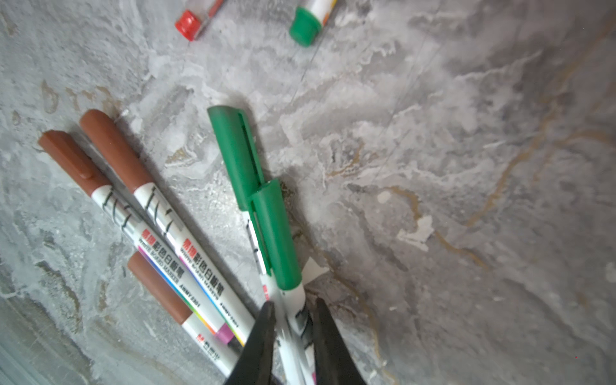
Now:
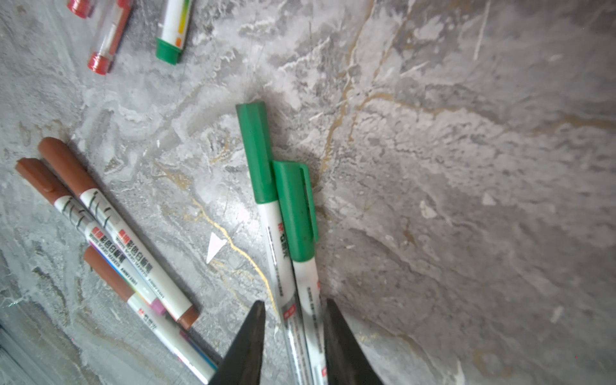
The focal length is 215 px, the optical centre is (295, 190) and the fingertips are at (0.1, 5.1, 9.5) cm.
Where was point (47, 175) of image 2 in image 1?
[80, 155]
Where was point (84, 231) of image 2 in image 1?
[132, 234]
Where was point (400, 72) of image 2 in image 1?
out of view
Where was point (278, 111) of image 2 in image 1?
[442, 130]
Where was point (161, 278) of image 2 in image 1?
[233, 302]
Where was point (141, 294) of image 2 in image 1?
[205, 319]
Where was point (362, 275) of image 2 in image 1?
[505, 331]
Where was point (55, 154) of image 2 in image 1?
[104, 133]
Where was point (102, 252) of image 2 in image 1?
[156, 262]
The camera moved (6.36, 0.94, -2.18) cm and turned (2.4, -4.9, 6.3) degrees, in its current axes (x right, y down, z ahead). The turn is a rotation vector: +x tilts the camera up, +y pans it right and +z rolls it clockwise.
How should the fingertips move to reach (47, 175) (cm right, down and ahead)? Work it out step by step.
In image 1: (80, 155)
Lens distortion: small
With the camera's turn undone = (80, 155) rotated by (-2.4, 4.9, -6.3) degrees = (113, 187)
Parallax in x = 113 − 47 = 66 px
Pixels from centre = 113 − 295 = -182 px
Depth = (focal length × move right − pixels from centre × move ahead) / parallax = (215 × 6.36 − (-182) × (-2.18)) / 66 = (1367.4 − 396.76) / 66 = 970.64 / 66 = 14.7 cm
Right of the camera ≈ -17.1 cm
Down from the camera ≈ -0.9 cm
From the fingertips = (right, down, depth) − fingertips = (-17.1, -0.9, 14.7) − (0.1, 5.1, 9.5) = (-17.2, -6.0, 5.2) cm
Between the fingers? no
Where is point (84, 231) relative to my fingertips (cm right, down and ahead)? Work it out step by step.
In image 1: (132, 234)
Lens distortion: small
With the camera's turn undone = (132, 234) rotated by (-2.4, 4.9, -6.3) degrees = (164, 257)
Parallax in x = 164 − 84 = 80 px
Pixels from centre = 164 − 295 = -131 px
Depth = (focal length × move right − pixels from centre × move ahead) / parallax = (215 × 6.36 − (-131) × (-2.18)) / 80 = (1367.4 − 285.58) / 80 = 1081.82 / 80 = 13.5 cm
Right of the camera ≈ -13.3 cm
Down from the camera ≈ 2.4 cm
From the fingertips = (right, down, depth) − fingertips = (-13.3, 2.4, 13.5) − (0.1, 5.1, 9.5) = (-13.4, -2.7, 4.0) cm
Between the fingers? no
